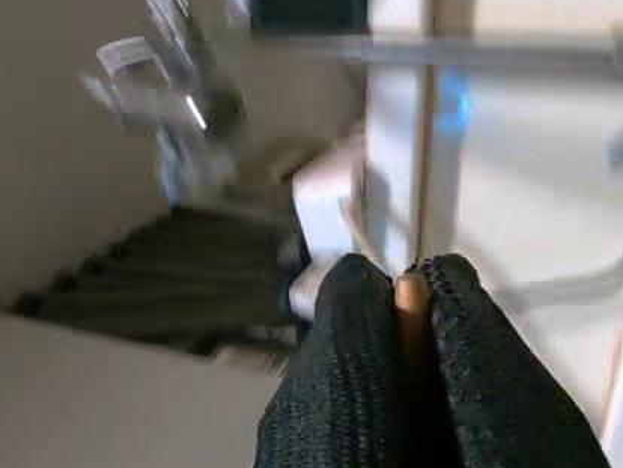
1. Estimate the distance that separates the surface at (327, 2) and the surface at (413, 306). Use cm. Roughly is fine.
47 centimeters
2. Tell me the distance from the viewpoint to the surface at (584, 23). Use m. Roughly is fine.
0.37 meters
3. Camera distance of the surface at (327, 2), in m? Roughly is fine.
0.50 meters
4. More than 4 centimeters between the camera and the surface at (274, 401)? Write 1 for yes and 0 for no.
1
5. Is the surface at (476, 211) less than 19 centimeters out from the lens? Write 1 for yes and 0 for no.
0
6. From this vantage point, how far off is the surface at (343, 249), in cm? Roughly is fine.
45 centimeters
